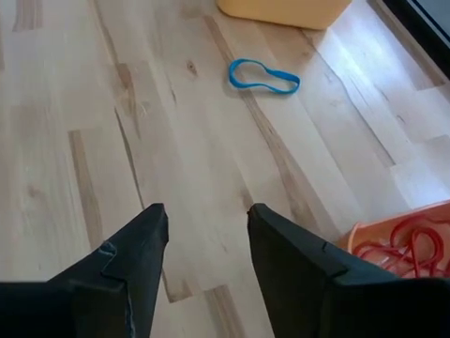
Query: Please state the horizontal and vertical adjustment that aligns the gripper's axis with the orange basket at <410, 246>.
Result: right: 0.160 meters, down: 0.080 meters
Query: How far ahead of the fingertips is the orange basket at <410, 246>, measured along the gripper's pointing direction?
Result: approximately 0.096 meters
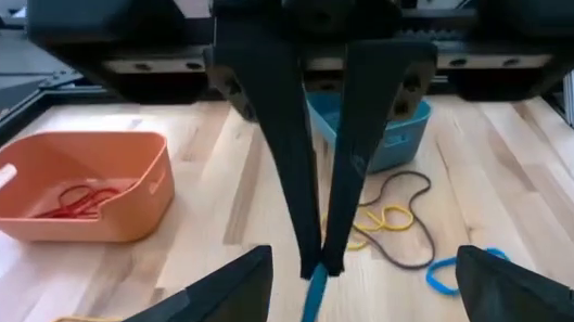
Query: How far ahead of the fingertips is the orange basket at <77, 201>, measured along the gripper's pointing direction?
Result: approximately 0.229 meters
